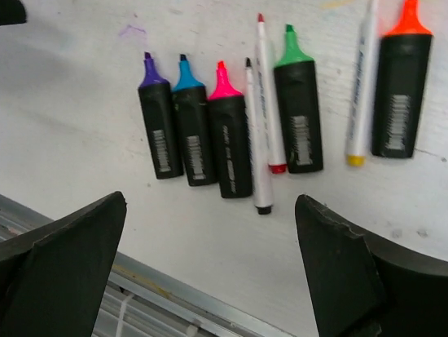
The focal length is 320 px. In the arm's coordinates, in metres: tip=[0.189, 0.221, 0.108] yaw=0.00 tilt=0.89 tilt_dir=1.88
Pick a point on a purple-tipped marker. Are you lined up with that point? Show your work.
Purple-tipped marker: at (154, 88)
Going straight down, the gripper lands at: (257, 183)
Gap right in the image ≈ -0.077 m
Gap up in the image ≈ 0.070 m
Image right, in the arm's axes = (cos(yaw), sin(yaw)) = (cos(0.00), sin(0.00)) = (1.000, 0.000)
Image up, in the arm's axes = (-sin(yaw), cos(yaw)) = (0.000, 1.000)
Move = gap right · image right + gap up · image up = -0.077 · (1.000, 0.000) + 0.070 · (0.000, 1.000) = (-0.077, 0.070) m
Goal = tip + move = (0.189, 0.221) + (-0.077, 0.070) = (0.112, 0.291) m
Length of the move = √((-0.077)² + 0.070²) = 0.104 m
Lined up (within 0.02 m)? 0.104 ≥ 0.02, so no
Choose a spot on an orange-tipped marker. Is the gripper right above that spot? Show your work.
Orange-tipped marker: at (406, 46)
Going straight down, the gripper lands at: (257, 183)
Gap right in the image ≈ 0.091 m
Gap up in the image ≈ 0.086 m
Image right, in the arm's axes = (cos(yaw), sin(yaw)) = (cos(0.00), sin(0.00)) = (1.000, 0.000)
Image up, in the arm's axes = (-sin(yaw), cos(yaw)) = (0.000, 1.000)
Move = gap right · image right + gap up · image up = 0.091 · (1.000, 0.000) + 0.086 · (0.000, 1.000) = (0.091, 0.086) m
Goal = tip + move = (0.189, 0.221) + (0.091, 0.086) = (0.280, 0.307) m
Length of the move = √(0.091² + 0.086²) = 0.125 m
Lined up (within 0.02 m)? 0.125 ≥ 0.02, so no
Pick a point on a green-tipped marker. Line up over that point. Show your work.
Green-tipped marker: at (296, 70)
Going straight down, the gripper lands at: (257, 183)
Gap right in the image ≈ 0.028 m
Gap up in the image ≈ 0.076 m
Image right, in the arm's axes = (cos(yaw), sin(yaw)) = (cos(0.00), sin(0.00)) = (1.000, 0.000)
Image up, in the arm's axes = (-sin(yaw), cos(yaw)) = (0.000, 1.000)
Move = gap right · image right + gap up · image up = 0.028 · (1.000, 0.000) + 0.076 · (0.000, 1.000) = (0.028, 0.076) m
Goal = tip + move = (0.189, 0.221) + (0.028, 0.076) = (0.217, 0.297) m
Length of the move = √(0.028² + 0.076²) = 0.081 m
Lined up already (within 0.02 m)? 0.081 ≥ 0.02, so no
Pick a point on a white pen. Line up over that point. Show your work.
White pen: at (358, 135)
Going straight down, the gripper lands at: (257, 183)
Gap right in the image ≈ 0.067 m
Gap up in the image ≈ 0.034 m
Image right, in the arm's axes = (cos(yaw), sin(yaw)) = (cos(0.00), sin(0.00)) = (1.000, 0.000)
Image up, in the arm's axes = (-sin(yaw), cos(yaw)) = (0.000, 1.000)
Move = gap right · image right + gap up · image up = 0.067 · (1.000, 0.000) + 0.034 · (0.000, 1.000) = (0.067, 0.034) m
Goal = tip + move = (0.189, 0.221) + (0.067, 0.034) = (0.256, 0.255) m
Length of the move = √(0.067² + 0.034²) = 0.075 m
Lined up already (within 0.02 m)? 0.075 ≥ 0.02, so no
